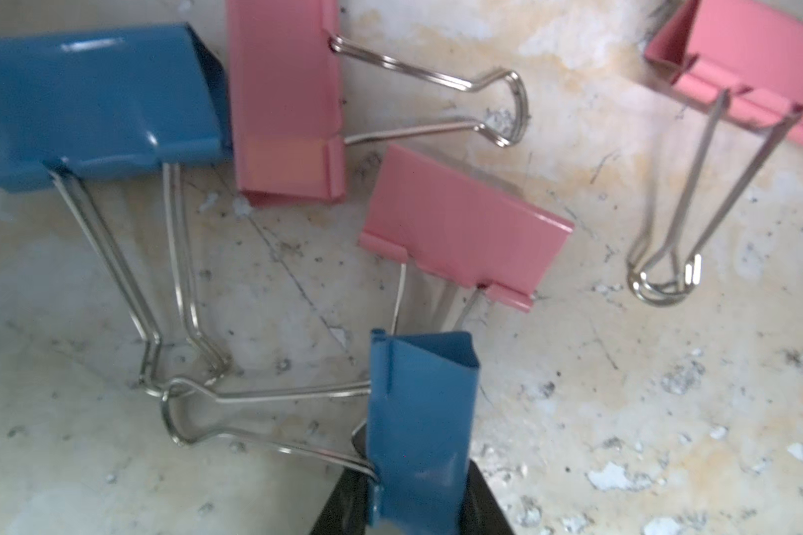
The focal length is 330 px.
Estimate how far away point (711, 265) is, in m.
0.113
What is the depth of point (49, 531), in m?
0.089
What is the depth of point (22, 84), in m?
0.070
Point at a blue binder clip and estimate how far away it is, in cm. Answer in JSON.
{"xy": [74, 107], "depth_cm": 7.2}
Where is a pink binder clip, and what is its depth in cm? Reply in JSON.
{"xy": [286, 41], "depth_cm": 7.8}
